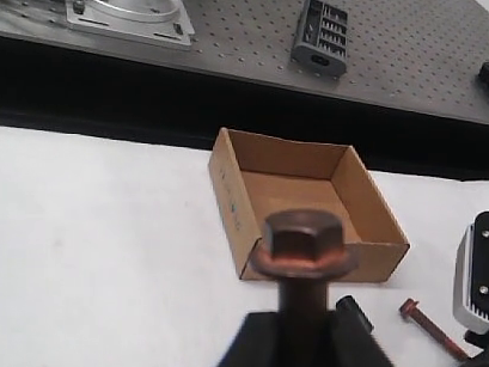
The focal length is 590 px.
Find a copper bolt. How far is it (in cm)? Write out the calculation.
Location: (409, 310)
Edges: (403, 302), (459, 361)
Span in the image = sqrt((459 - 403)**2 + (361 - 302)**2) = 81 px
Physical span ~ 6.8 cm
Distance from the camera = focal length * physical span / span in the image = 590 * 6.8 / 81 = 49.5 cm
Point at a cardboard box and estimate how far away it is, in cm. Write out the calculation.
Location: (263, 175)
Edges: (218, 203), (388, 207)
Span in the image = sqrt((388 - 218)**2 + (207 - 203)**2) = 170 px
Physical span ~ 16.1 cm
Distance from the camera = focal length * physical span / span in the image = 590 * 16.1 / 170 = 55.9 cm
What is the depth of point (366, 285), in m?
0.544
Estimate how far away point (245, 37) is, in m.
0.717
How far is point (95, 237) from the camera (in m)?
0.470
